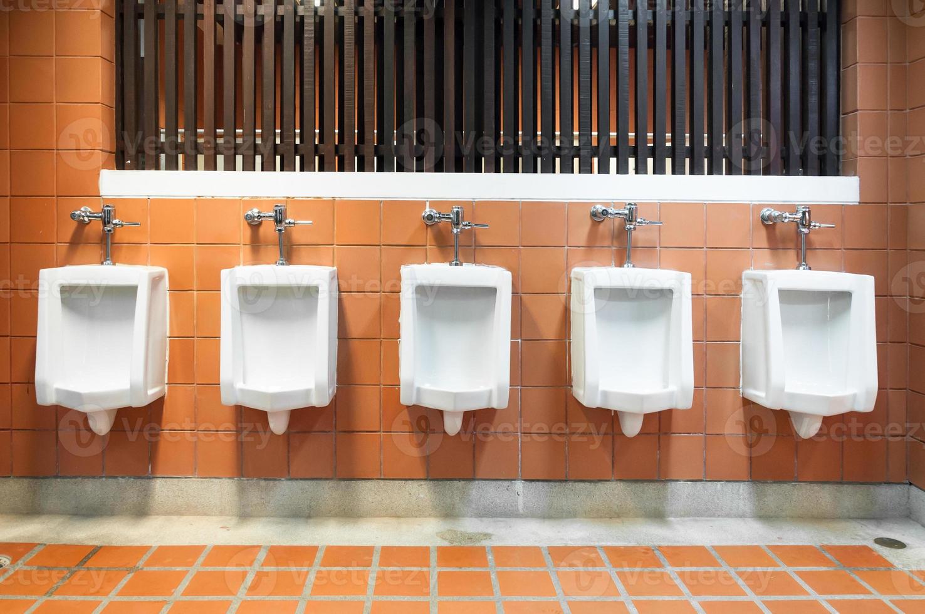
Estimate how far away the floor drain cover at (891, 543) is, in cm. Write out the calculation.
Endpoints: (873, 540), (906, 546)
Actual span ≈ 12.7 cm
Span in the image = √((906 − 873)² + (546 − 540)²) = 34 px
Focal length ≈ 580 px
Depth = focal length × actual span ÷ span in the image = 580 × 12.7 ÷ 34 = 216.6 cm
